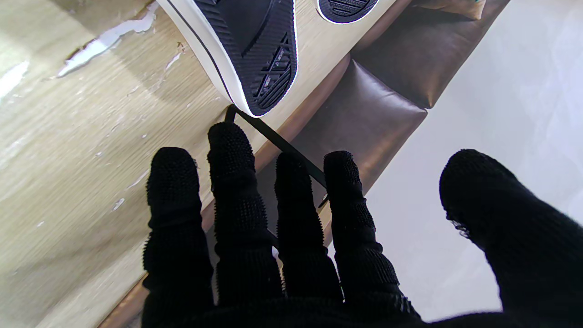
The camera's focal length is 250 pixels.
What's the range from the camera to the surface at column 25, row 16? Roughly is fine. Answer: 10 cm
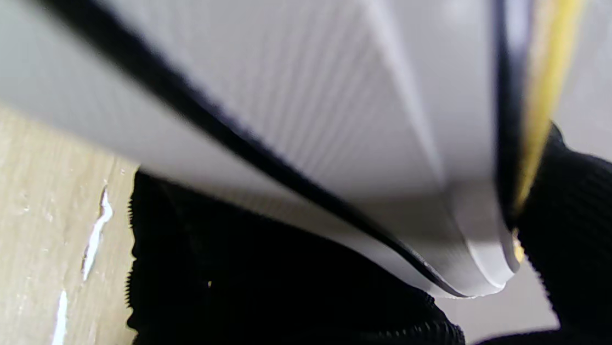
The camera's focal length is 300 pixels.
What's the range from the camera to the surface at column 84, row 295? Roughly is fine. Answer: 24 cm
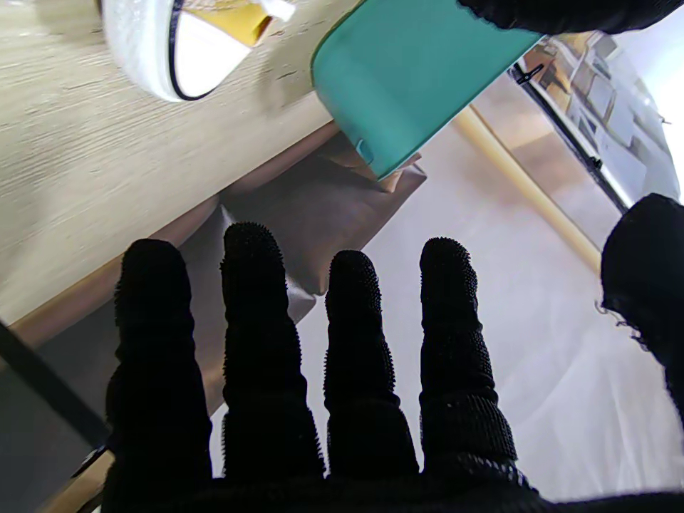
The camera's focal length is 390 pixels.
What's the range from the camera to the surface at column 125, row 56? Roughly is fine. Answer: 16 cm
